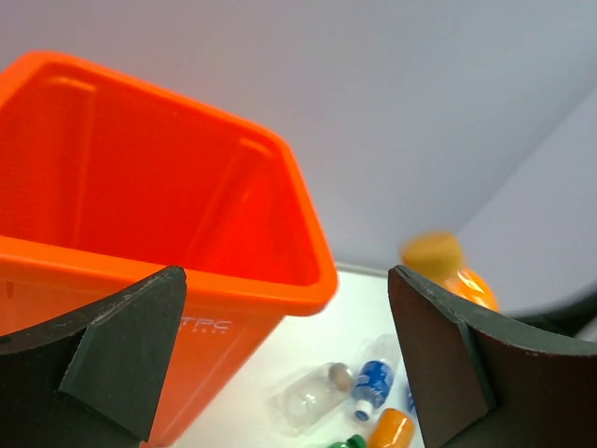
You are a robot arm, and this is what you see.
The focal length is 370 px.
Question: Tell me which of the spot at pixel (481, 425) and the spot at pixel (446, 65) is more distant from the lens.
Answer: The farther one is the spot at pixel (446, 65).

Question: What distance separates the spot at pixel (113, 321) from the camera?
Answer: Roughly 94 mm.

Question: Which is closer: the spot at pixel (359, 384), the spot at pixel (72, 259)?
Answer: That's the spot at pixel (72, 259).

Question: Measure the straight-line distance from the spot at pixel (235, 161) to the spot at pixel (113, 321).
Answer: Looks like 423 mm.

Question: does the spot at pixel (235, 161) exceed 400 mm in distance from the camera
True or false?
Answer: True.

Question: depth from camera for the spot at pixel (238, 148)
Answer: It's about 489 mm away.

